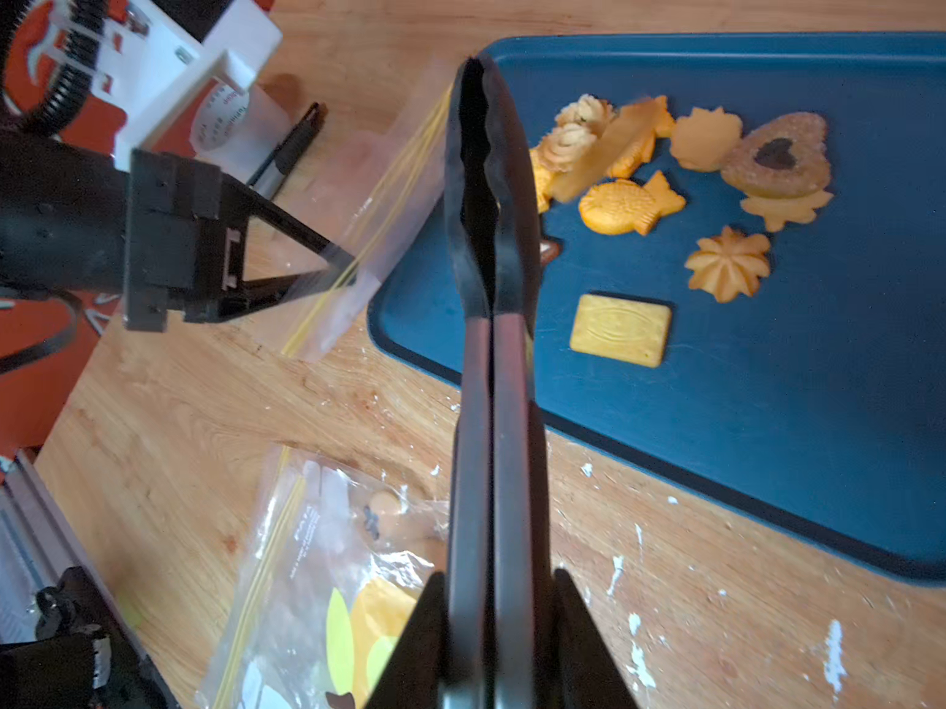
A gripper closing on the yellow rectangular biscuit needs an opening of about 1.4 in.
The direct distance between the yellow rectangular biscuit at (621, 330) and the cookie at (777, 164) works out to 4.7 in.
